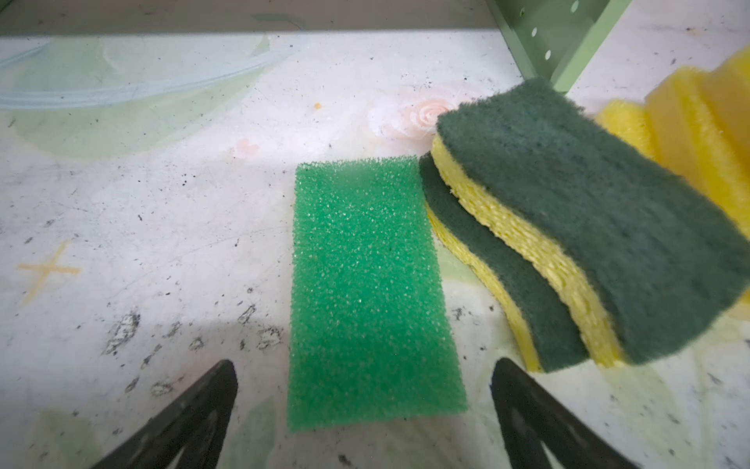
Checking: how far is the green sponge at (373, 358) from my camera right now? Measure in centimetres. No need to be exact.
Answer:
10
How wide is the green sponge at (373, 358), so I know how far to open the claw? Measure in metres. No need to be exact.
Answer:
0.06
